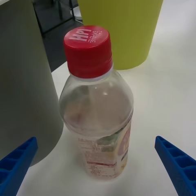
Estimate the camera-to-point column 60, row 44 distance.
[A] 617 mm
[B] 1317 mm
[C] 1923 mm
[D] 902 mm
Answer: C
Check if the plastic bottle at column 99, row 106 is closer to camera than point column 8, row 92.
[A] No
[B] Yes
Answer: B
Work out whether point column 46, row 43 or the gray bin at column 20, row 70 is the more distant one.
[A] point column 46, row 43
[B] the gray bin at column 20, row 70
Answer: A
